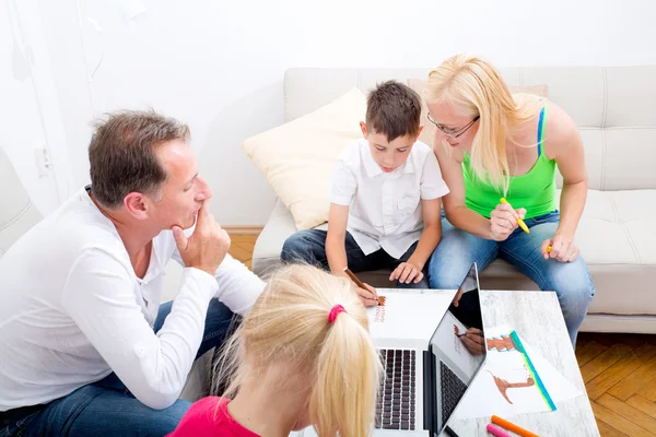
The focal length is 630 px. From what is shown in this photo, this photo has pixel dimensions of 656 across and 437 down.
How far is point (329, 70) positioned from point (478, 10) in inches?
25.7

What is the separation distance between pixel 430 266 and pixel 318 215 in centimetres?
44

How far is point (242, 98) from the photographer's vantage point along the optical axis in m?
2.79

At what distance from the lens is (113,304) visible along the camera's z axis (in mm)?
1174

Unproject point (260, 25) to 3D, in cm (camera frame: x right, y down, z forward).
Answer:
(-28, -82, 267)

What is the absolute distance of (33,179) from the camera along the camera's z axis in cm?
260

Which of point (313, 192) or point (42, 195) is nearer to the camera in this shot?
point (313, 192)

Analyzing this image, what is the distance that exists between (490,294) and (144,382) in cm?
85

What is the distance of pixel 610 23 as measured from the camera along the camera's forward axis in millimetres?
2523

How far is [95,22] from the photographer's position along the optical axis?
259cm

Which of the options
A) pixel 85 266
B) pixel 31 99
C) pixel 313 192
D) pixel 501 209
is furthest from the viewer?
pixel 31 99

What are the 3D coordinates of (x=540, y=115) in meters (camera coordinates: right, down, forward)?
(0.60, -0.29, 1.77)

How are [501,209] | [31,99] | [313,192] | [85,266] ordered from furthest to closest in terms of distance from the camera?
1. [31,99]
2. [313,192]
3. [501,209]
4. [85,266]

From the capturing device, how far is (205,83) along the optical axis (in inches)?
110

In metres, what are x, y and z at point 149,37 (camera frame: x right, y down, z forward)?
(-0.77, -0.78, 2.73)

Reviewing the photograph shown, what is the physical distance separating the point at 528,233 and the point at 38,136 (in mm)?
2022

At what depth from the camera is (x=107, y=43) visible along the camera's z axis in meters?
2.75

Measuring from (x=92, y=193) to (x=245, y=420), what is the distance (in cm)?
63

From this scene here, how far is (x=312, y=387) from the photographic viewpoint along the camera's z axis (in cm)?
91

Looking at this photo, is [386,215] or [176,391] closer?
[176,391]

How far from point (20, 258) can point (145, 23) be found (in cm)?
176

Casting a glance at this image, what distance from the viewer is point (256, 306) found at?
3.18 feet

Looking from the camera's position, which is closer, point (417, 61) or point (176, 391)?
point (176, 391)
